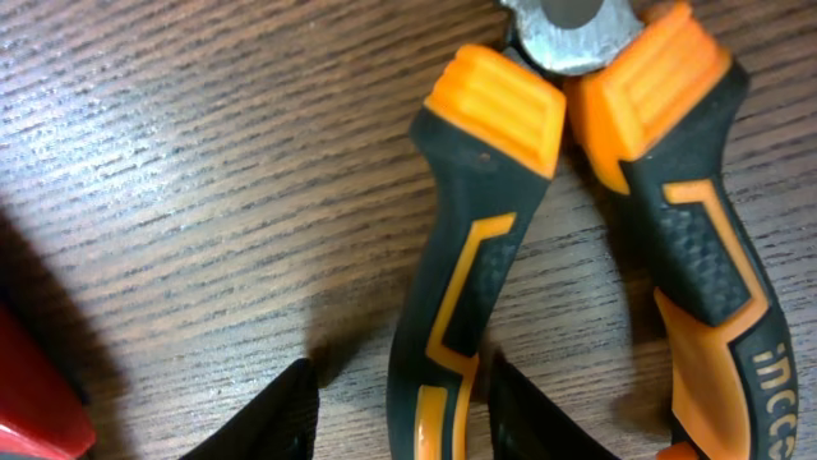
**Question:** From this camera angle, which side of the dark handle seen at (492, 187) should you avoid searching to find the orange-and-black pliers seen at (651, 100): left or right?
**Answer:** Left

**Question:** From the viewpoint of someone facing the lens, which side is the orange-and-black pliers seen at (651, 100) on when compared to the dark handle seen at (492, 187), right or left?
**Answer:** Left

